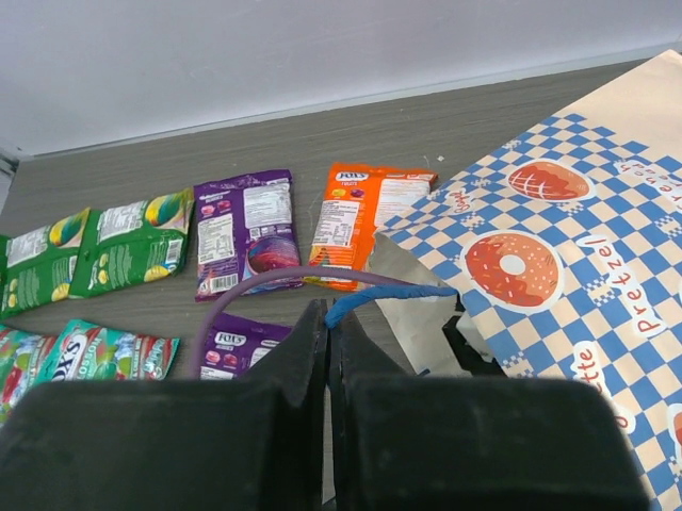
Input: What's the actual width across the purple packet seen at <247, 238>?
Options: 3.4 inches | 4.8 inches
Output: 4.8 inches
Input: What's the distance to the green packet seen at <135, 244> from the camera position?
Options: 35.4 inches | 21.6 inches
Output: 21.6 inches
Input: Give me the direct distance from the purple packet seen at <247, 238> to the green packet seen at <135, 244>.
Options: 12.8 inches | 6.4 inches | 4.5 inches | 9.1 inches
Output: 6.4 inches
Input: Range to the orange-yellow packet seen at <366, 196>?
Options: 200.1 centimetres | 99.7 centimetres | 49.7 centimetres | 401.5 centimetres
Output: 49.7 centimetres
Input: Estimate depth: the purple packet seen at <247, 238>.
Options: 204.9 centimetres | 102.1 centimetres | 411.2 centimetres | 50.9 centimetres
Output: 50.9 centimetres
